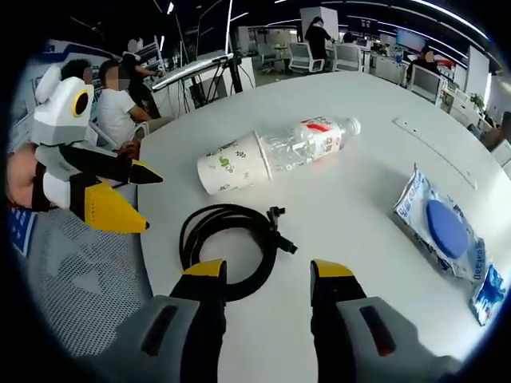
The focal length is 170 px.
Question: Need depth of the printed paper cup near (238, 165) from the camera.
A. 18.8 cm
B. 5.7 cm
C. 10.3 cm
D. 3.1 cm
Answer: A. 18.8 cm

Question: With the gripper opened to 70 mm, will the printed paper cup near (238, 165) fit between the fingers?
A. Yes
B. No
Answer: A. Yes

